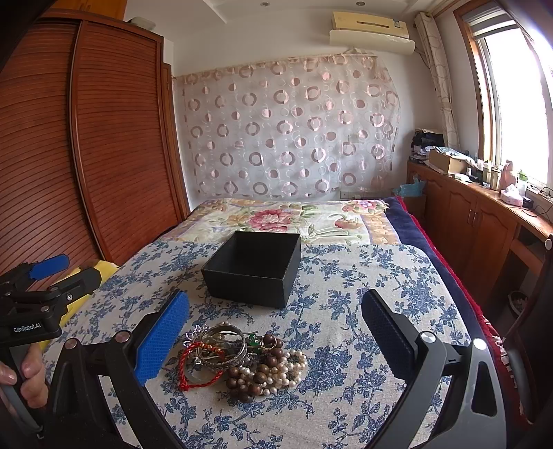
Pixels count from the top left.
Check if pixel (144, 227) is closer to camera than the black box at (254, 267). No.
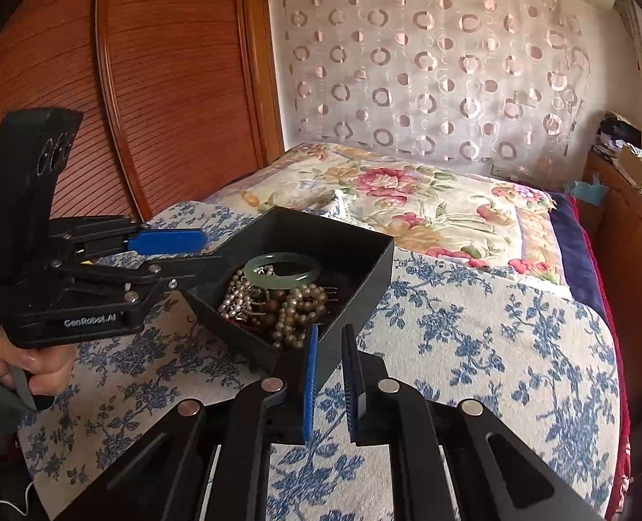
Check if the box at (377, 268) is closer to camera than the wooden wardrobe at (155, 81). Yes.
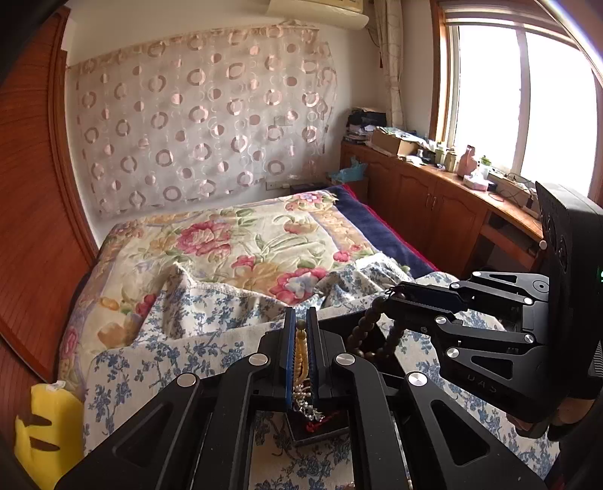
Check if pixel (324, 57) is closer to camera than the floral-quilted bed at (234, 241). No.
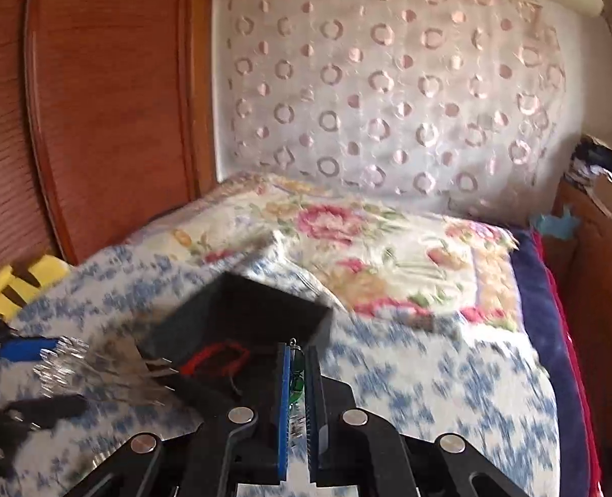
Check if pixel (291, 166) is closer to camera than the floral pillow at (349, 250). No.
